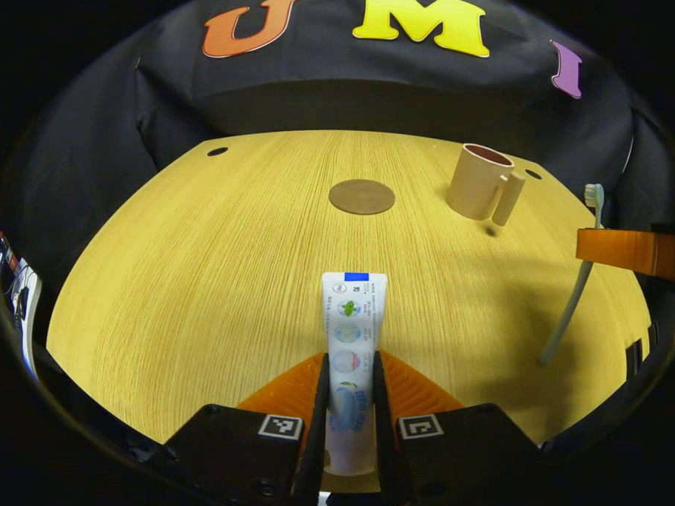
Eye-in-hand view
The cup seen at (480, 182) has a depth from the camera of 23.6 cm.
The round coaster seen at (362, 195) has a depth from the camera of 30.8 cm.
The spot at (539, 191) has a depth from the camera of 36.7 cm.
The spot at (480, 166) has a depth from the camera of 22.3 cm.
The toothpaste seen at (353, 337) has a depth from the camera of 12.5 cm.
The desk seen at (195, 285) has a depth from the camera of 20.8 cm.
